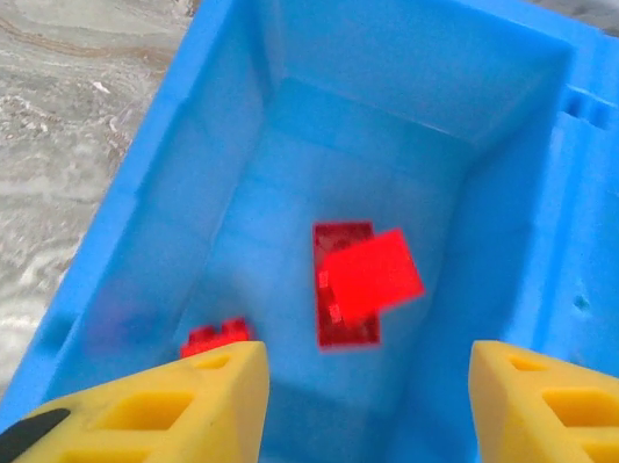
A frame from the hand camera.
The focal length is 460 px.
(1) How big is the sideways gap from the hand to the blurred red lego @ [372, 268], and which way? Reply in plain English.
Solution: It's 0.2cm right.
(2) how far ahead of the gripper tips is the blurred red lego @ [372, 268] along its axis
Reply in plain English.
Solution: About 10.4cm, forward only.
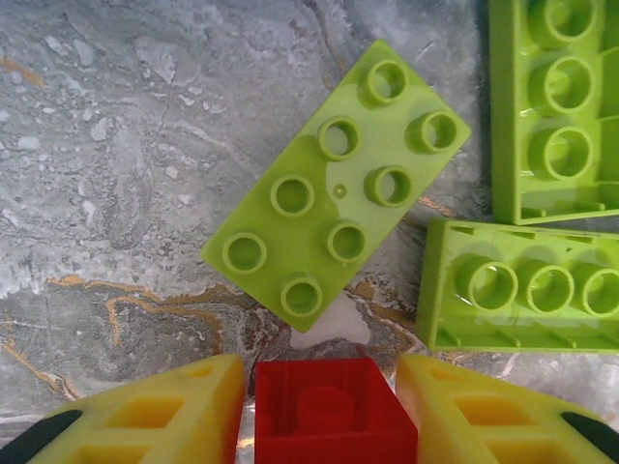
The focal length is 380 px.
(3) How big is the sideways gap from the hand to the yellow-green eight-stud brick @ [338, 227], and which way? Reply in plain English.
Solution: It's 0.4cm right.
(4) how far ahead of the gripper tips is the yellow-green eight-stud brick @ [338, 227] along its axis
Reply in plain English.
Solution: About 0.9cm, forward only.
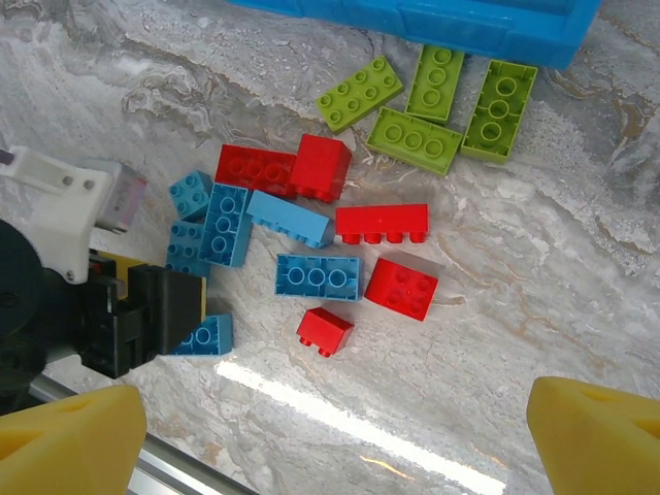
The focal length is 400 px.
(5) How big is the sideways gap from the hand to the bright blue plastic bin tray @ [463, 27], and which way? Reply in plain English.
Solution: It's 8.5cm right.
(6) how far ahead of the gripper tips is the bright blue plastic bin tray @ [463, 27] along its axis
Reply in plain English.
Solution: About 22.2cm, forward only.
